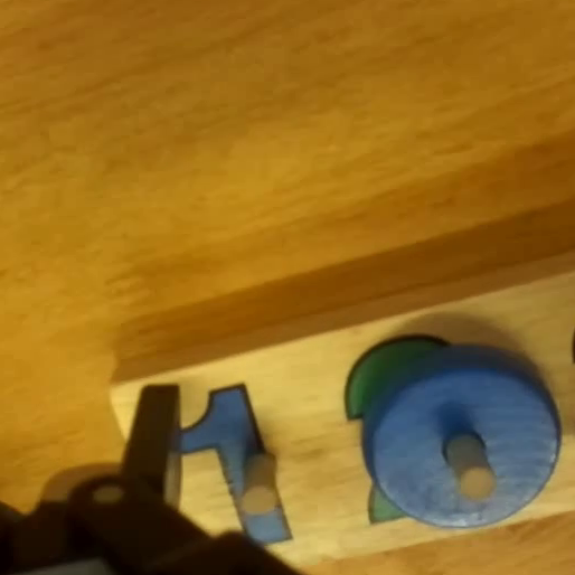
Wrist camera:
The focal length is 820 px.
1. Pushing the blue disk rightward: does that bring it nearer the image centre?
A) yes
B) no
B) no
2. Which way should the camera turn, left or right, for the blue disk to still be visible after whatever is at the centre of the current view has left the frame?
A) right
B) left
A) right
